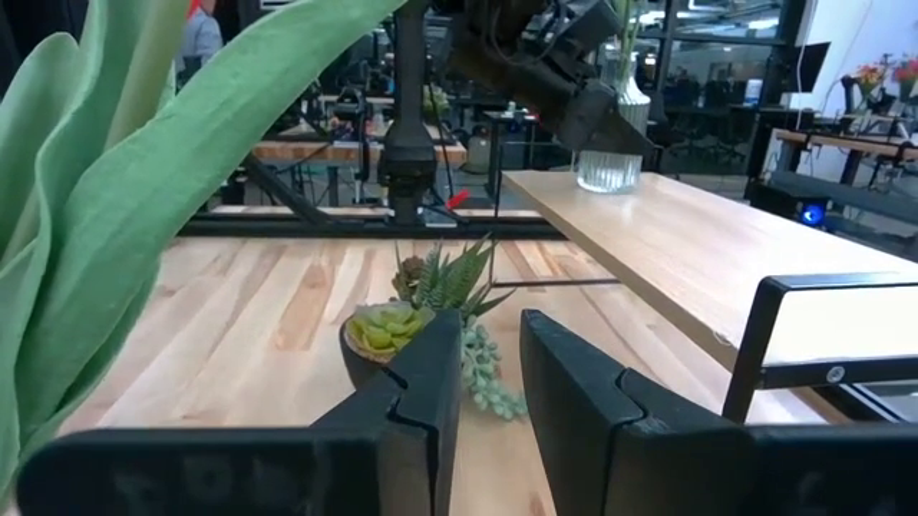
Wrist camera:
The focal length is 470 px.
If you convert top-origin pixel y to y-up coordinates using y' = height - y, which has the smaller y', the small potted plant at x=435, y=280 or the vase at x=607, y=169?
The small potted plant
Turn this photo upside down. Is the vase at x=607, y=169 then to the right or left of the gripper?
Left
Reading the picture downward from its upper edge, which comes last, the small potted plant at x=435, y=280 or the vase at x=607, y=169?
The small potted plant
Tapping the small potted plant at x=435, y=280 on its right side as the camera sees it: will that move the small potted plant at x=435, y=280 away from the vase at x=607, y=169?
Yes
